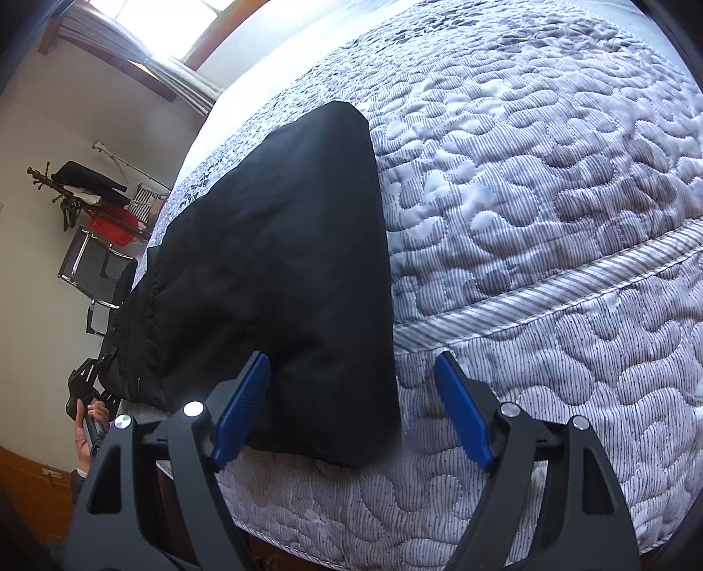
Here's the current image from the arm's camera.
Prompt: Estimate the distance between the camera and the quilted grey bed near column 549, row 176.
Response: 103 millimeters, roughly.

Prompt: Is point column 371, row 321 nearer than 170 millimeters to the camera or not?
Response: yes

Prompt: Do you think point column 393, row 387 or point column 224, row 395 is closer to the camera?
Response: Point column 224, row 395 is closest.

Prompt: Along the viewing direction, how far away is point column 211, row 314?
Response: Point column 211, row 314 sits about 148 millimeters away.

